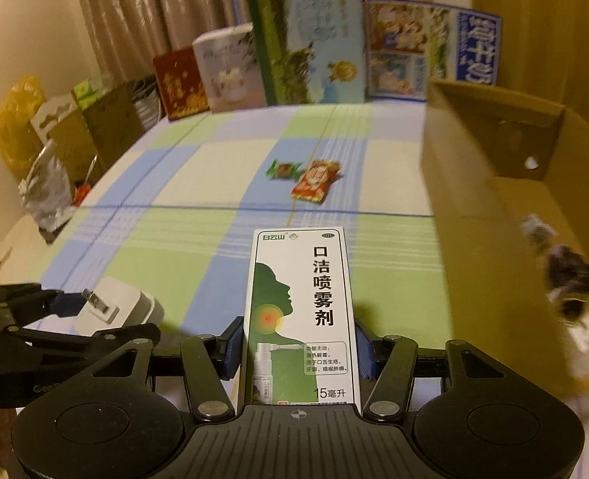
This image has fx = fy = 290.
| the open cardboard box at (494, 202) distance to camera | 131 millimeters |
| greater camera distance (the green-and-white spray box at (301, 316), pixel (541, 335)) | the green-and-white spray box at (301, 316) |
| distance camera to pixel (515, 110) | 255 millimeters |
